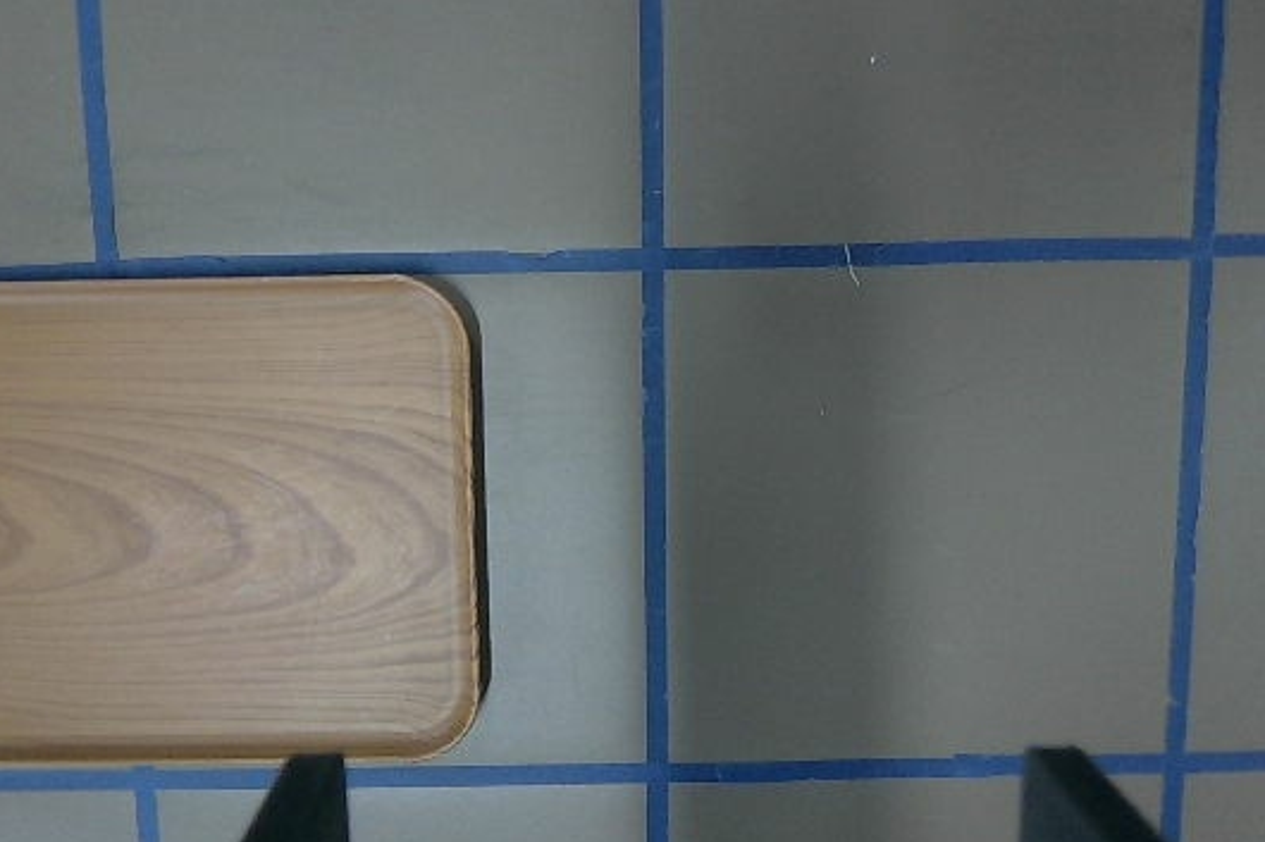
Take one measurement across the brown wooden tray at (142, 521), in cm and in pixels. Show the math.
Real size: about 22.2 cm
Opposite edges: (143, 283), (151, 757)
Size in the image = sqrt((151 - 143)^2 + (757 - 283)^2) = 474 px
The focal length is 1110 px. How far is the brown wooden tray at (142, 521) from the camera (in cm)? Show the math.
Distance = focal length * real size / size in the image = 1110 * 22.2 / 474 = 52.0 cm
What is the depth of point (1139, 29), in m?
0.476
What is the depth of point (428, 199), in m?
0.487
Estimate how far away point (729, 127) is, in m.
0.482
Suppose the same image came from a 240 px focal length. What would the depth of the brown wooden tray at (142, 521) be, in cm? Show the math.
Distance = focal length * real size / size in the image = 240 * 22.2 / 474 = 11.2 cm
